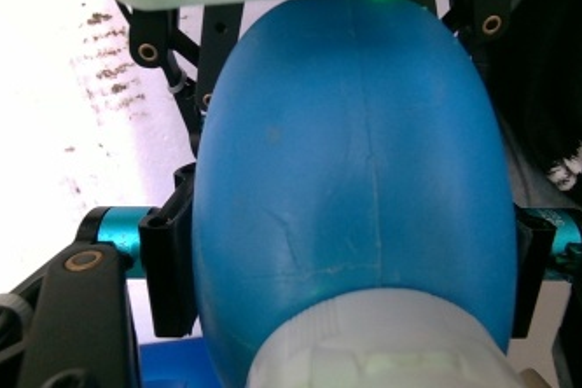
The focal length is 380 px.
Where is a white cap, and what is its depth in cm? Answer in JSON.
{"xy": [381, 338], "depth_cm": 5.2}
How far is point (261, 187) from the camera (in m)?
0.066
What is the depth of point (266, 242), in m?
0.064
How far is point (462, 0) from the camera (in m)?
0.090
